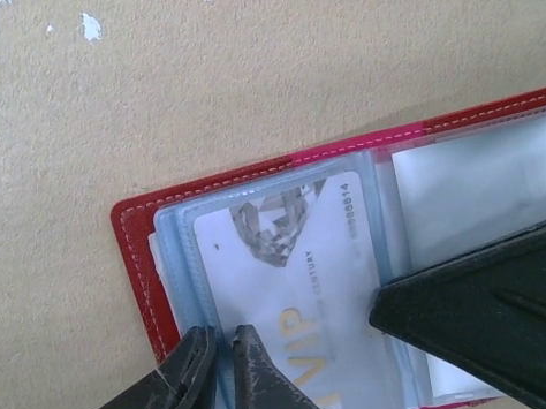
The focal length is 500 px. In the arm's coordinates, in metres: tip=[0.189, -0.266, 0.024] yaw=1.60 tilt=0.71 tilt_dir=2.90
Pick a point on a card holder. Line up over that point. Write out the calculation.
Card holder: pixel (431, 167)
Where the gripper would land: (216, 323)
Gap right in the image ≈ 0.065 m
Gap up in the image ≈ 0.050 m
Image right, in the arm's axes = (cos(yaw), sin(yaw)) = (cos(1.60), sin(1.60)) = (-0.029, 1.000)
Image up, in the arm's axes = (-sin(yaw), cos(yaw)) = (-1.000, -0.029)
Move = gap right * image right + gap up * image up = 0.065 * (-0.029, 1.000) + 0.050 * (-1.000, -0.029) = (-0.052, 0.064) m
Goal = tip + move = (0.189, -0.266) + (-0.052, 0.064) = (0.137, -0.202) m
Distance to move = sqrt((-0.052)^2 + 0.064^2) = 0.082 m
Lined up before the move (within 0.02 m)? 0.082 >= 0.02, so no
